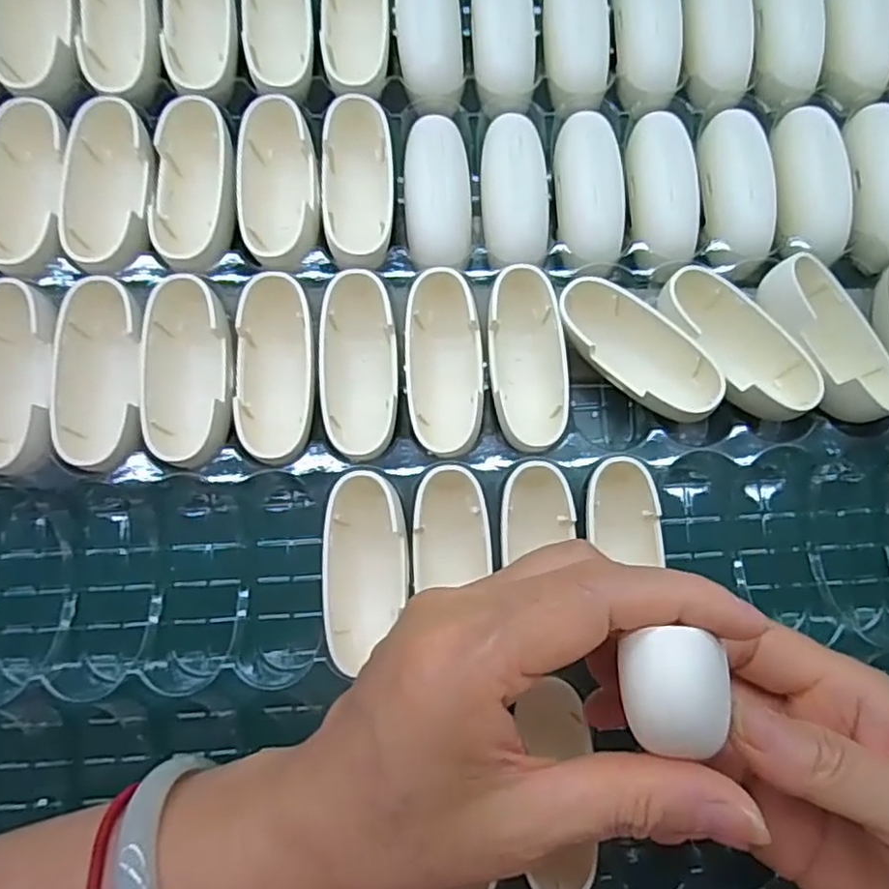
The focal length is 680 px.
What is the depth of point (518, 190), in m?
0.270
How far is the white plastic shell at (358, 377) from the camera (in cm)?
25.9
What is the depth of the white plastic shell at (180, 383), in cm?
25.0
